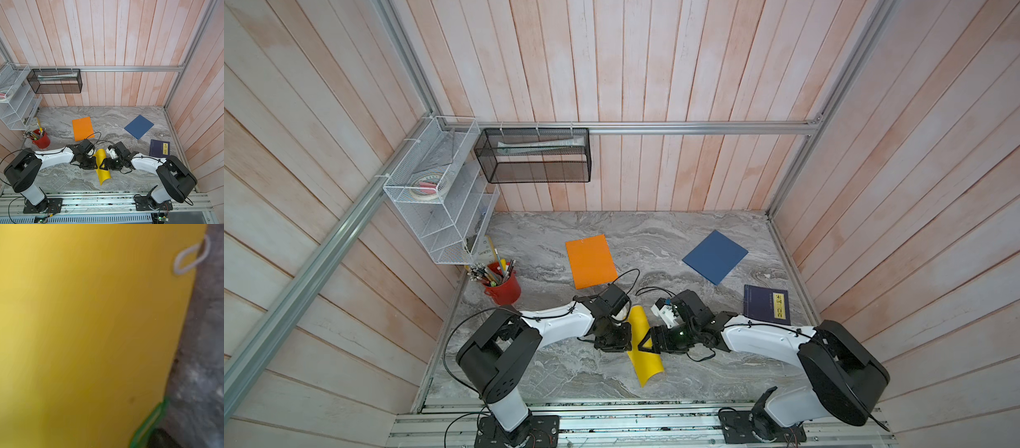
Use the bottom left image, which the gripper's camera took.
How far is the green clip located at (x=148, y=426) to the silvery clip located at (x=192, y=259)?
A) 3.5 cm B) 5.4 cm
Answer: B)
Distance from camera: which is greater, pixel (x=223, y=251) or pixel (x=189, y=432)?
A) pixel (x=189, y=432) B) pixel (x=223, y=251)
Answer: A)
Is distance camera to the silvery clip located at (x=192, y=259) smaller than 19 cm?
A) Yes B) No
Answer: A)
